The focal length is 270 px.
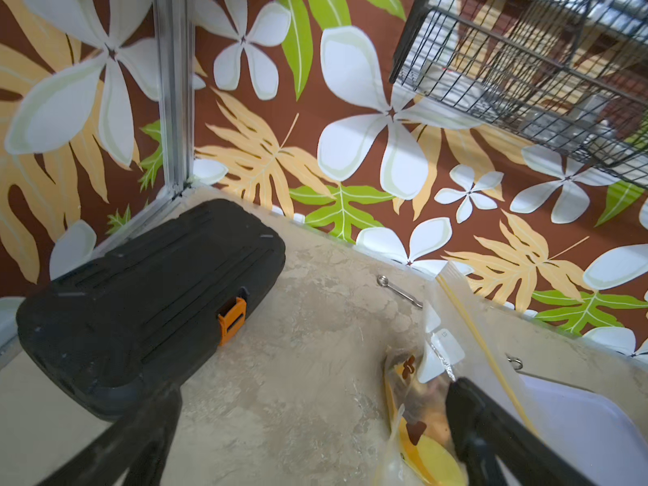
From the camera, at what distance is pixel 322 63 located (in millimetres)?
379

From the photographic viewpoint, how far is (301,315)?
375mm

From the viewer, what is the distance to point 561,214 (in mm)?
441

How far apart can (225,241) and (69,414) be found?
0.656 feet

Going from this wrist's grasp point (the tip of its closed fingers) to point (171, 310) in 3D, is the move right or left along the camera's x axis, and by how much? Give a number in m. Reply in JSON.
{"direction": "left", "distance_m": 0.140}

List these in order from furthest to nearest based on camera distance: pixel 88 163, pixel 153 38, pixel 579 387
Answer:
pixel 579 387
pixel 153 38
pixel 88 163

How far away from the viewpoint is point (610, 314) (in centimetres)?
53.7

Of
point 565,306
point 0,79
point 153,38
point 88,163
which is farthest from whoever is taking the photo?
point 565,306

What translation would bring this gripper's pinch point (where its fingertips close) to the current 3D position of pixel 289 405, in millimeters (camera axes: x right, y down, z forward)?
(-35, 114, 199)

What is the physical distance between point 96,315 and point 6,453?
0.365 feet

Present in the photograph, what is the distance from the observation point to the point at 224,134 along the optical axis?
0.465 meters

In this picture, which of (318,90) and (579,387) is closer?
(318,90)

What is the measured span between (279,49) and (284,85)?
0.043m

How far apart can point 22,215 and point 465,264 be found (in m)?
0.641

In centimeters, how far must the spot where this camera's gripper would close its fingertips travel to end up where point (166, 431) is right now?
4.8

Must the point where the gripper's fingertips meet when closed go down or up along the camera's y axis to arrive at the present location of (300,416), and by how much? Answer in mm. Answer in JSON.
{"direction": "down", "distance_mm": 123}

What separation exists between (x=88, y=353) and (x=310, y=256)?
0.305 meters

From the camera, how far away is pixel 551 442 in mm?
178

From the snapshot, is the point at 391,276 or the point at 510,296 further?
the point at 510,296

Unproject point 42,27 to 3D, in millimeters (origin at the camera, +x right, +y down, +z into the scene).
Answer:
(-249, -179, 231)

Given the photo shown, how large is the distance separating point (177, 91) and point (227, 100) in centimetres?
7.4

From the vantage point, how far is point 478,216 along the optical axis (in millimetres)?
470

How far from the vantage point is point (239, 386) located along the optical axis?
11.46 inches

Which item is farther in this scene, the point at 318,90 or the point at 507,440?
the point at 318,90

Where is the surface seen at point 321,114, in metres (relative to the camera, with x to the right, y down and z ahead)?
(-0.004, -0.185, 0.419)

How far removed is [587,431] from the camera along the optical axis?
1.287 feet

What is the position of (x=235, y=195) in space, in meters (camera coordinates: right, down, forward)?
(-0.176, -0.088, 0.532)
